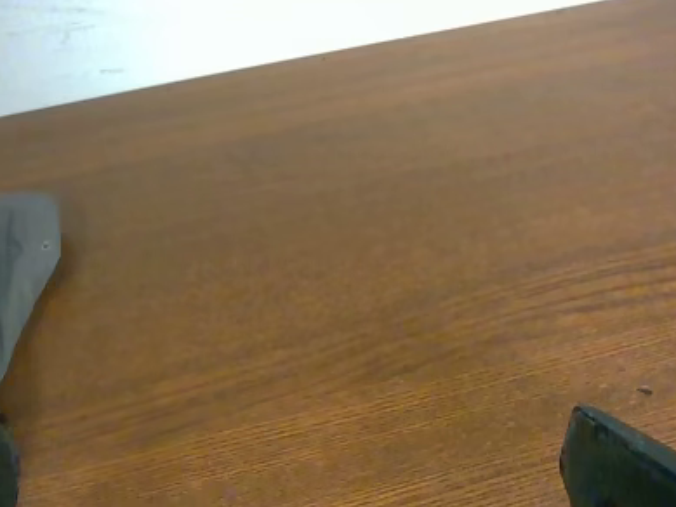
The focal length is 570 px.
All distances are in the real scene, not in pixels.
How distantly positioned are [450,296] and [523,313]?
4.0 centimetres

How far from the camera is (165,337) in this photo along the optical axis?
1.035ft

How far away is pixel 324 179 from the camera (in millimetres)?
426

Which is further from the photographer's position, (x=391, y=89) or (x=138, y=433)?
(x=391, y=89)

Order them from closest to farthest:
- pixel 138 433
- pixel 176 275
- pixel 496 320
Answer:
1. pixel 138 433
2. pixel 496 320
3. pixel 176 275

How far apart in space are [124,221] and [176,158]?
86 millimetres

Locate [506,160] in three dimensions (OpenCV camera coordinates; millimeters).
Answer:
(125, -70, 432)

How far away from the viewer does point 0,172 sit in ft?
1.526

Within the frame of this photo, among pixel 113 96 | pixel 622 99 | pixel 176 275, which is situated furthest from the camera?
pixel 113 96

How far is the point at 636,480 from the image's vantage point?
0.261ft

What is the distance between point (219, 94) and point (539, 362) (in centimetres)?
39.8

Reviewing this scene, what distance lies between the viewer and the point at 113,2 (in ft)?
1.703

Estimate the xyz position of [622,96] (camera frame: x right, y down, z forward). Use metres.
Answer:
(0.241, -0.134, 0.494)

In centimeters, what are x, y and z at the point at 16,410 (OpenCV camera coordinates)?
(-16.8, 8.2, 28.3)

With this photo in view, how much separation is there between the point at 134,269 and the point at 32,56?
0.313 meters

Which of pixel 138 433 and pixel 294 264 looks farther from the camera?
pixel 294 264

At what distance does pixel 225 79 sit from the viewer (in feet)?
1.891

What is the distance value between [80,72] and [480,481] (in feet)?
1.722

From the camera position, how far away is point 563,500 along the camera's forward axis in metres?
0.240

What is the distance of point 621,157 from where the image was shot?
0.425 metres

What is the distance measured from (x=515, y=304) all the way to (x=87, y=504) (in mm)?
239

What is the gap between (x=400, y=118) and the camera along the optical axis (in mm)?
488

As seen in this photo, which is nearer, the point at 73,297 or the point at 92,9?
the point at 73,297
